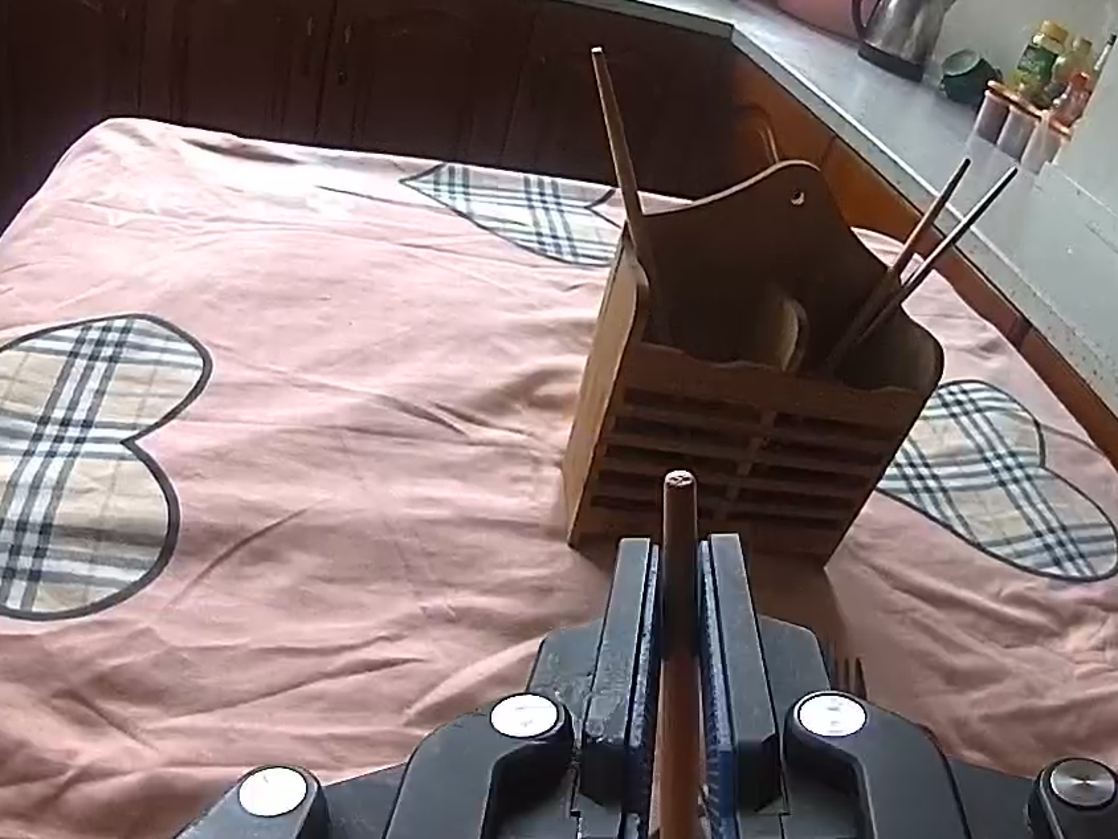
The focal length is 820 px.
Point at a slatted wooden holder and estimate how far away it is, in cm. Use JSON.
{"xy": [786, 453], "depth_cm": 37.2}
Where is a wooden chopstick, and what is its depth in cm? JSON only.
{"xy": [682, 537], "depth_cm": 12.3}
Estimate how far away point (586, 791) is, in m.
0.070
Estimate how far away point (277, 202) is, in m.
0.550
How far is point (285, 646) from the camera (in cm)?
28.1
